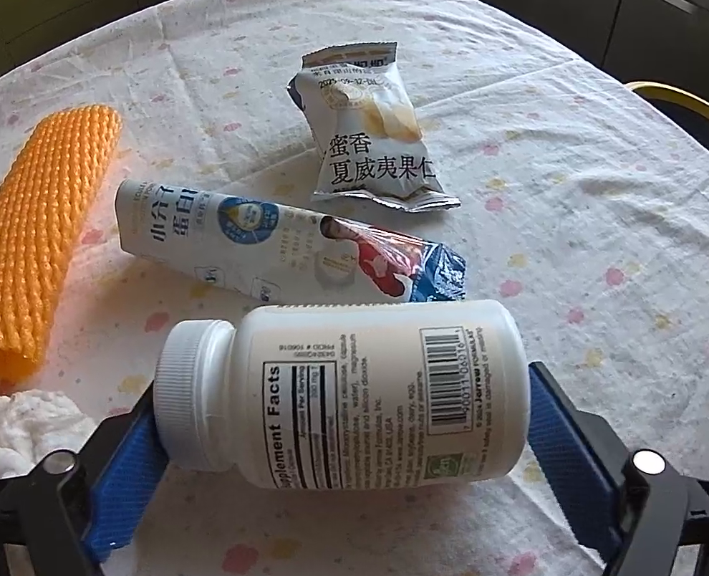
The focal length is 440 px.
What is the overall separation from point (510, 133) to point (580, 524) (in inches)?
7.48

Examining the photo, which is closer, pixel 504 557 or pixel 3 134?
pixel 504 557

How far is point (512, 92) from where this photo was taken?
23.1cm

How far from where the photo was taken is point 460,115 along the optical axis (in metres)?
0.22

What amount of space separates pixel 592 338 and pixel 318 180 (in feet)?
0.39

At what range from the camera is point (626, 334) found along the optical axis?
141mm

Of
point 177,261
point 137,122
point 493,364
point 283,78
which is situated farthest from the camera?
point 283,78

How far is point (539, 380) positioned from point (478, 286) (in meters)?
0.06

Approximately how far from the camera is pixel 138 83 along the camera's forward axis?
24.5 cm

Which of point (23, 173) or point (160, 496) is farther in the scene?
point (23, 173)

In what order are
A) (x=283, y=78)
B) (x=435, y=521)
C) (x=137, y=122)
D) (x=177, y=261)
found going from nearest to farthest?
(x=435, y=521) < (x=177, y=261) < (x=137, y=122) < (x=283, y=78)

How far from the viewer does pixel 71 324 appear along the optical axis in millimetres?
143

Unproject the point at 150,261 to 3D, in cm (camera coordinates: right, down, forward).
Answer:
(-8.0, -0.9, 16.0)

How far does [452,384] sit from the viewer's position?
8.6 centimetres

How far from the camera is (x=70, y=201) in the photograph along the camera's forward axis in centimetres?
14.8

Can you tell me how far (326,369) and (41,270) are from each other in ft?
0.37

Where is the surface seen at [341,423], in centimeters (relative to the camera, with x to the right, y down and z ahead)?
(-0.2, 2.7, 8.5)

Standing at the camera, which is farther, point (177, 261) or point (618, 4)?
point (618, 4)

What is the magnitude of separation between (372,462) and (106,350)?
0.345 ft

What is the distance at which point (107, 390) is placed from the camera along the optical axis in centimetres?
12.9

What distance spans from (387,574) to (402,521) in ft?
0.05

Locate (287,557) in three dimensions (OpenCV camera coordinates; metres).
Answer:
(-0.018, 0.074, 0.103)

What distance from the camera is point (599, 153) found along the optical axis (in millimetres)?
202
